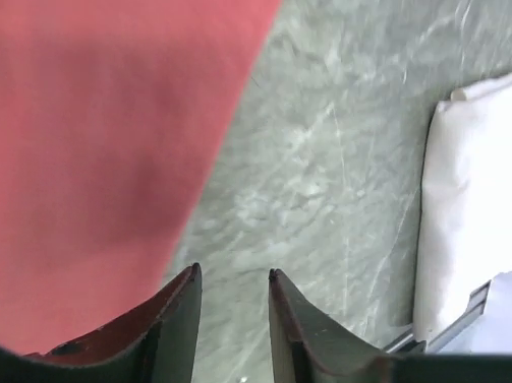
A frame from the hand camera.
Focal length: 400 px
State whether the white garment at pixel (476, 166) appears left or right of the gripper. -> Right
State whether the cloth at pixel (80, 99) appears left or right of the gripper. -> Left
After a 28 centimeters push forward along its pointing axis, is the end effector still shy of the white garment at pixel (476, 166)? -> No
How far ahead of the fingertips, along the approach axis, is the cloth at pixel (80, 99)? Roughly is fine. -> 7 centimeters
